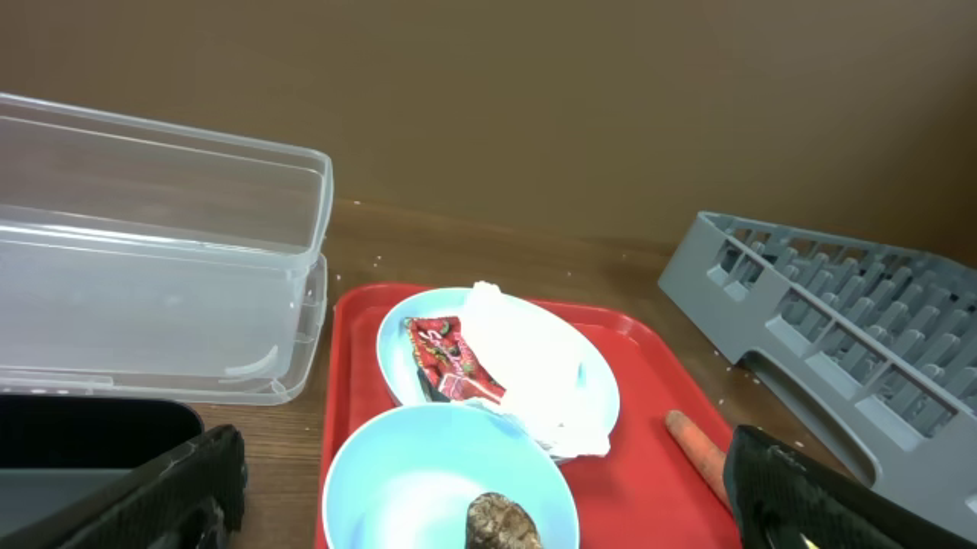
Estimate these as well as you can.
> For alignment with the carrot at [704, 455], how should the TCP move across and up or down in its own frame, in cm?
15.1 cm right, then 19.2 cm down.
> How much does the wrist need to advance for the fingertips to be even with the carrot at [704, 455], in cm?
~18.4 cm.
